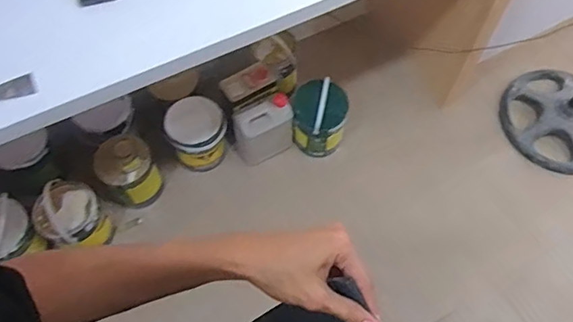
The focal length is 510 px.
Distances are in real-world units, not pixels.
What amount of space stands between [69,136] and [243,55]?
0.547 metres

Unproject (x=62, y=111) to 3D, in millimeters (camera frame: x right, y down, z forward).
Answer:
(-390, -86, 895)

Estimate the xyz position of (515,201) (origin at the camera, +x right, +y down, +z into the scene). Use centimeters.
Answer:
(70.6, 12.6, 157.0)

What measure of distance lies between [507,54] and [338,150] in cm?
66.8

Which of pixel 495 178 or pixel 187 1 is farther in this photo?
pixel 495 178

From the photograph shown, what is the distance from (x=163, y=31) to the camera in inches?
46.47

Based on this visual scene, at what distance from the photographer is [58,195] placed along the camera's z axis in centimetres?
136.6

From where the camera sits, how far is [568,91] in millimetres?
1694

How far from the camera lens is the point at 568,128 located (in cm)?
164.1

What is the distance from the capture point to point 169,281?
454 mm

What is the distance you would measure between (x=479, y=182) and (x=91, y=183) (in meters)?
1.190

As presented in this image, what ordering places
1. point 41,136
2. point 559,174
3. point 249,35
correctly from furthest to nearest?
point 559,174 → point 41,136 → point 249,35

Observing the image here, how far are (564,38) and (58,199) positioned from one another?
1624 millimetres

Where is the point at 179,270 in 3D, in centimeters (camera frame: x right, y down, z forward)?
(-9.2, 9.5, 44.8)

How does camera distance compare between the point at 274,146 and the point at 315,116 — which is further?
the point at 274,146

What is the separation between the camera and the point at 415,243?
1.641m

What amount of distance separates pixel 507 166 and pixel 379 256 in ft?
1.619

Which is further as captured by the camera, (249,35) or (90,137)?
(90,137)

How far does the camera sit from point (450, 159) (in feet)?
5.406

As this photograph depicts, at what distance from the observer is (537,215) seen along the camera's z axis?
1.537m

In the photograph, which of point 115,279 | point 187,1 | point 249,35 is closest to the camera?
point 115,279

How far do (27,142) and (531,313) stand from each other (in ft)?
4.869

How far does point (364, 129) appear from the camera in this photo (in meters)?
1.683
